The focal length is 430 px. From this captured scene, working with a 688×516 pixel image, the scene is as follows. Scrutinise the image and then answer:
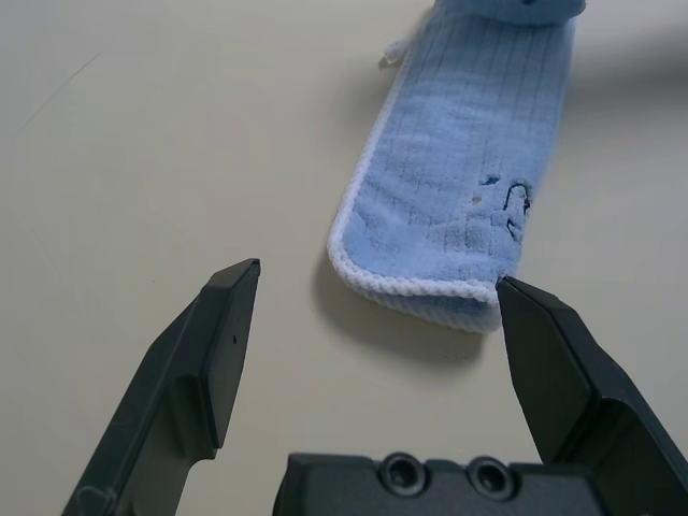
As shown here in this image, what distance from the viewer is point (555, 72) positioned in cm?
29.1

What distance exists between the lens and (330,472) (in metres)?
0.060

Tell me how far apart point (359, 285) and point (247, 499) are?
11.2 centimetres

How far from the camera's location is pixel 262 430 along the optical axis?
0.678ft

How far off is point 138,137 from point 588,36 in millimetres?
352

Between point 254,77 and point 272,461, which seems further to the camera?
point 254,77

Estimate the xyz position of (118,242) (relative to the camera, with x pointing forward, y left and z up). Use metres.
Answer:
(0.266, 0.142, 0.012)

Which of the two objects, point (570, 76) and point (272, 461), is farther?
point (570, 76)

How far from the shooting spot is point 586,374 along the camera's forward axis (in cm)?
8.1

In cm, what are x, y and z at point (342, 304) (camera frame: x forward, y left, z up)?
(23.6, 0.1, -2.4)

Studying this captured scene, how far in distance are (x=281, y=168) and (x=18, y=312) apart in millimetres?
180

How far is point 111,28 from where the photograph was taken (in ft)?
1.248

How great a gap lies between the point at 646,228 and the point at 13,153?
16.96 inches

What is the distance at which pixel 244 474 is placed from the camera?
0.198m

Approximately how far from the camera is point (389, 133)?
282 mm

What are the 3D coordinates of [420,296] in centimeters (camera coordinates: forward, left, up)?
(21.4, -3.9, -1.8)

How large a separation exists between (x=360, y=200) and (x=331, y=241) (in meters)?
0.036

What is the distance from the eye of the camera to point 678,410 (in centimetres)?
19.0

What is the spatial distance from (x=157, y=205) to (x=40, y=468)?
0.518 ft

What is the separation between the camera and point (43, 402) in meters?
0.220

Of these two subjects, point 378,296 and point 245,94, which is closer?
point 378,296
